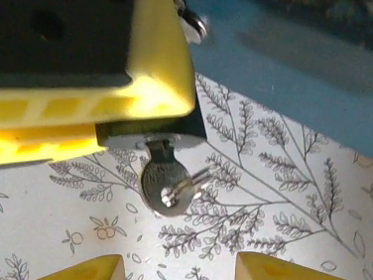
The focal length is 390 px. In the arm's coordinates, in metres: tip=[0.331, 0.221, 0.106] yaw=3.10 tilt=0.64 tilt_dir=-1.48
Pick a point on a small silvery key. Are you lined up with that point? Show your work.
Small silvery key: pixel (164, 183)
Where the gripper would land if lowered vertically: (197, 237)
Gap right in the picture ≈ -0.004 m
Gap up in the picture ≈ 0.022 m
Picture right, in the arm's axes = (cos(yaw), sin(yaw)) = (cos(3.10), sin(3.10)) = (-0.999, 0.042)
Picture up, in the arm's axes = (-sin(yaw), cos(yaw)) = (-0.042, -0.999)
Move = gap right × picture right + gap up × picture up = -0.004 × (-0.999, 0.042) + 0.022 × (-0.042, -0.999) = (0.003, -0.022) m
Target = tip + move = (0.331, 0.221) + (0.003, -0.022) = (0.334, 0.199) m
Length of the move = √(0.003² + (-0.022)²) = 0.022 m
Lined up (within 0.02 m)? 0.022 ≥ 0.02, so no
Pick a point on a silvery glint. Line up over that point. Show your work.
Silvery glint: pixel (193, 24)
Where the gripper would land if lowered vertically: (197, 237)
Gap right in the picture ≈ 0.004 m
Gap up in the picture ≈ 0.067 m
Picture right, in the arm's axes = (cos(yaw), sin(yaw)) = (cos(3.10), sin(3.10)) = (-0.999, 0.042)
Picture up, in the arm's axes = (-sin(yaw), cos(yaw)) = (-0.042, -0.999)
Move = gap right × picture right + gap up × picture up = 0.004 × (-0.999, 0.042) + 0.067 × (-0.042, -0.999) = (-0.007, -0.067) m
Target = tip + move = (0.331, 0.221) + (-0.007, -0.067) = (0.324, 0.154) m
Length of the move = √((-0.007)² + (-0.067)²) = 0.067 m
Lined up before the move (within 0.02 m)? 0.067 ≥ 0.02, so no
